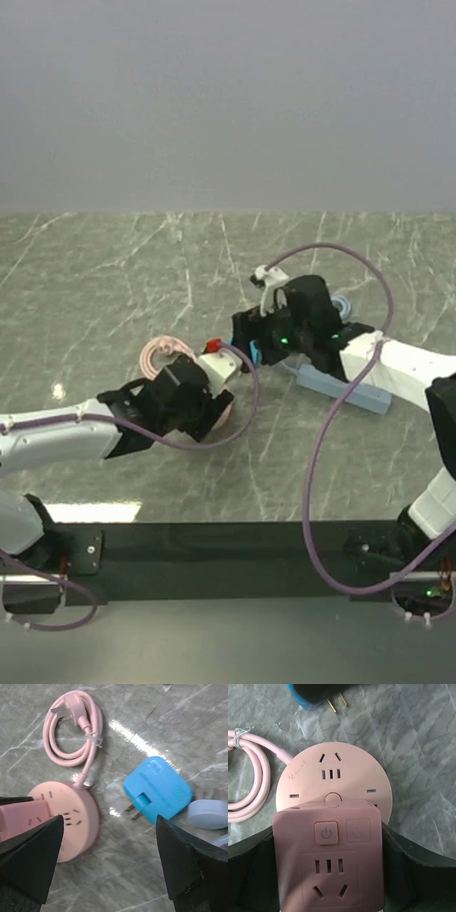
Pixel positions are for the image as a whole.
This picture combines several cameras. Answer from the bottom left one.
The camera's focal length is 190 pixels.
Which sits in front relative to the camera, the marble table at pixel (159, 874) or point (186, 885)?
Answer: point (186, 885)
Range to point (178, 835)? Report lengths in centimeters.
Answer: 10
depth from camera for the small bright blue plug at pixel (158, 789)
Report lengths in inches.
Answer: 8
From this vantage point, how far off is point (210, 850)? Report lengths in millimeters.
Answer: 80
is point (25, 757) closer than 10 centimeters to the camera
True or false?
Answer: false
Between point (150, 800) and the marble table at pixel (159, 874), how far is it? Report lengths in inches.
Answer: 3
